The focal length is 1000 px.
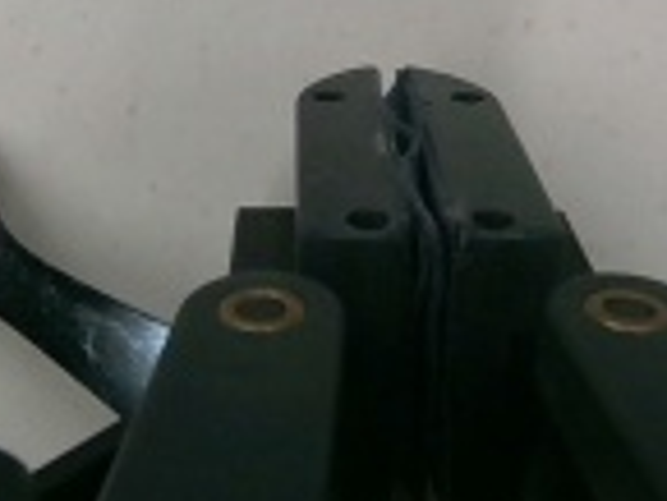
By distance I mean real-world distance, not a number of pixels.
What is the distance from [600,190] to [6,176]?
2.74 inches

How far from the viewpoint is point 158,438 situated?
0.208 feet

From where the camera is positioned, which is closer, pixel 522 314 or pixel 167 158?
pixel 522 314

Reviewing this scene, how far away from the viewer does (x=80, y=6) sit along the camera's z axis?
0.122 m

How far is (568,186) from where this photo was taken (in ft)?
0.355

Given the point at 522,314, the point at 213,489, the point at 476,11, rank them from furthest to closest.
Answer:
the point at 476,11
the point at 522,314
the point at 213,489

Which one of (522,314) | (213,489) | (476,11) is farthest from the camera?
(476,11)

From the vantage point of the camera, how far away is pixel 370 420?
0.280 ft

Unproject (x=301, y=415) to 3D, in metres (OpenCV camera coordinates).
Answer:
(-0.002, 0.011, 0.065)

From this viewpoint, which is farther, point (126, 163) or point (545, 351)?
point (126, 163)

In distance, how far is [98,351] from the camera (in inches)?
4.43

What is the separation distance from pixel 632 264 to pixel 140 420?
6.1 cm

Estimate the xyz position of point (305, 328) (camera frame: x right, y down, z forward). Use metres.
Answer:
(-0.002, 0.006, 0.074)

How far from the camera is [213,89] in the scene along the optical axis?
11.7 cm

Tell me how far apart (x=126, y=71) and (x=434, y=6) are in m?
0.038

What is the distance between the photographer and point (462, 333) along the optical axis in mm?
82

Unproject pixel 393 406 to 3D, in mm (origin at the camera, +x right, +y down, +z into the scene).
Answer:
(5, 13, 86)

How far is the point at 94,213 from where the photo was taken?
11.8 cm

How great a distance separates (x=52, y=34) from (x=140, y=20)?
0.011 metres

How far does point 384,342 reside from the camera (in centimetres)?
8.3

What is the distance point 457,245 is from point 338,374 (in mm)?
17
